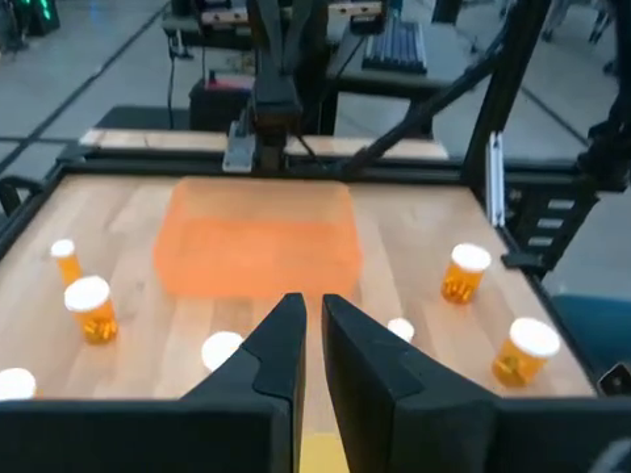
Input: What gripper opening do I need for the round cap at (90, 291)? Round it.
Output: Looks like 5 cm.
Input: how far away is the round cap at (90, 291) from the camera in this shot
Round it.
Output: The round cap at (90, 291) sits about 45 cm away.
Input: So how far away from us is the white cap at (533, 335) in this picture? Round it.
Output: Maybe 42 cm.
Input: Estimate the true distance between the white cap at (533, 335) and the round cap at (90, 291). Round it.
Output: I get 46 cm.
